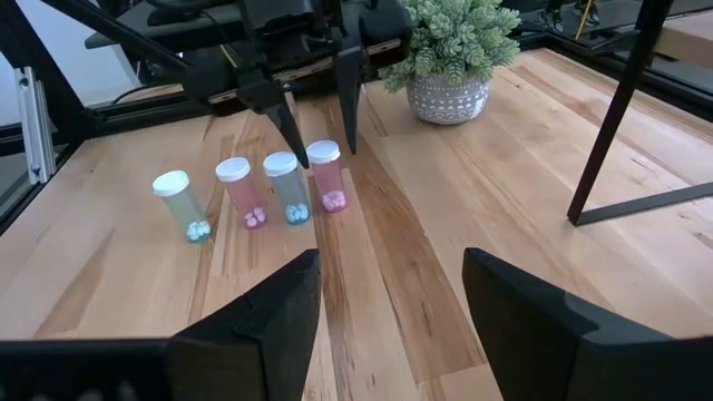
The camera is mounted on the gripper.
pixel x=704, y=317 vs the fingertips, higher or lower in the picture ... Lower.
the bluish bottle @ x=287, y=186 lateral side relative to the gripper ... Left.
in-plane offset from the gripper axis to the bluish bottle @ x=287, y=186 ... 2.9 in to the left, 1.5 in down.
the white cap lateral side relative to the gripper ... Left.
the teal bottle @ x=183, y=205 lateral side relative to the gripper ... Left.
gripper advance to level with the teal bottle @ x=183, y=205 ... 7.1 in.
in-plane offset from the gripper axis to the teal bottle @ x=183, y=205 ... 6.3 in to the left, 2.0 in down.
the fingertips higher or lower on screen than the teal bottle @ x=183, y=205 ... Lower.
